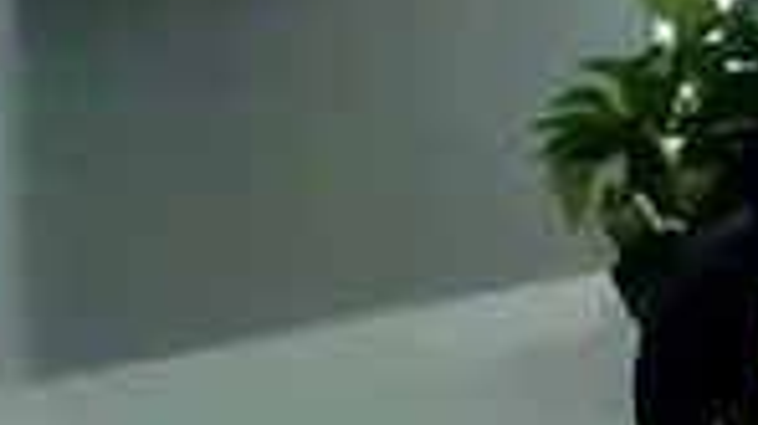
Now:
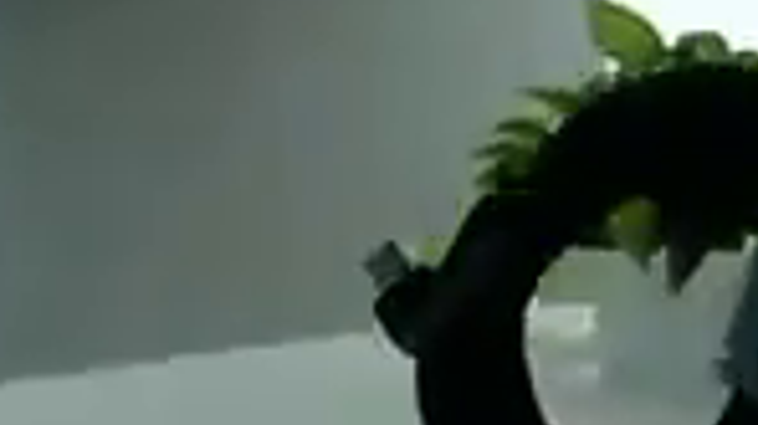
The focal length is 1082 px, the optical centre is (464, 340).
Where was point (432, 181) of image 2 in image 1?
[505, 160]
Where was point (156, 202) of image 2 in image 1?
[208, 179]
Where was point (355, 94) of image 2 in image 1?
[403, 62]
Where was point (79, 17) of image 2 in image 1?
out of view
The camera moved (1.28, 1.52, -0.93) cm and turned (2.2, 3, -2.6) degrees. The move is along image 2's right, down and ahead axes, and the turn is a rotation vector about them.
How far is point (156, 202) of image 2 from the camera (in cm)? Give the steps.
Same point in image 1: (208, 179)
Lens distortion: too large to triangulate
Estimated depth ~ 309.5 cm
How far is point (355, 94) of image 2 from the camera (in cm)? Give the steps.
Same point in image 1: (403, 62)
Lens distortion: small
Corrected for the turn = (403, 62) rotated by (-2.2, -3, 2.6) degrees = (358, 101)
Shift in y = 101 - 94 = 7 px, too small to triangulate
Estimated depth ~ 273.5 cm
